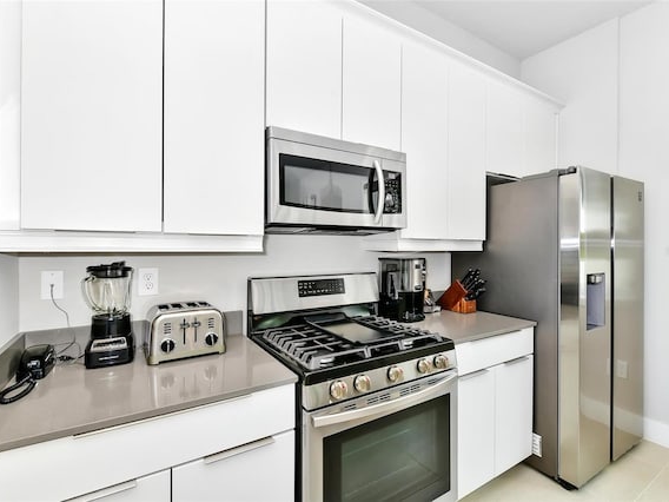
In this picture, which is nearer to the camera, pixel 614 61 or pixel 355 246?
pixel 355 246

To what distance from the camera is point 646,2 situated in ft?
8.04

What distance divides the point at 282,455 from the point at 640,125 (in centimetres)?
304

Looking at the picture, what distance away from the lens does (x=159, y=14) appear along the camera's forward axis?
130 cm

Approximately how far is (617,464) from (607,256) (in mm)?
1265

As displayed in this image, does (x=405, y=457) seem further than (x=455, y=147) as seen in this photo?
No

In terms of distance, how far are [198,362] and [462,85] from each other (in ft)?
6.86

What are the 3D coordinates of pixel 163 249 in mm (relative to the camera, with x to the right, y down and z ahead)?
(-631, -7, 1332)

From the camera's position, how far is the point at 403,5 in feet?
8.11

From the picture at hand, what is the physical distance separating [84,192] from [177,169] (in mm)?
305

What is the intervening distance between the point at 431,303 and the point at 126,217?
179 cm

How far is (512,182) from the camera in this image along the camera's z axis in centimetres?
231

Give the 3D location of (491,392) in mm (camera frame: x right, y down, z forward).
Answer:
(817, 737, 1897)

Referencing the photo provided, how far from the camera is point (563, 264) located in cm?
195

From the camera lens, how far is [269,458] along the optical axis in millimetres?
1213

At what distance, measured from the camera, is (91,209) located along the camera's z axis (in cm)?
120

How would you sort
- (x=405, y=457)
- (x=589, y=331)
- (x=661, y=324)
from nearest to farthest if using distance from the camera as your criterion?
(x=405, y=457) → (x=589, y=331) → (x=661, y=324)

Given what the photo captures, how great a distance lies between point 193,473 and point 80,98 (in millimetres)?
1236

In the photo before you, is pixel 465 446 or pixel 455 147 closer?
pixel 465 446

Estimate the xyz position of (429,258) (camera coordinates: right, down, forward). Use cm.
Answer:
(67, 5, 257)

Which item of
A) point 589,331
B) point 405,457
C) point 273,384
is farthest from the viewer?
point 589,331

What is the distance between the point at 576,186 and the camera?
6.32 feet

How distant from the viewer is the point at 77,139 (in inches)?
46.4
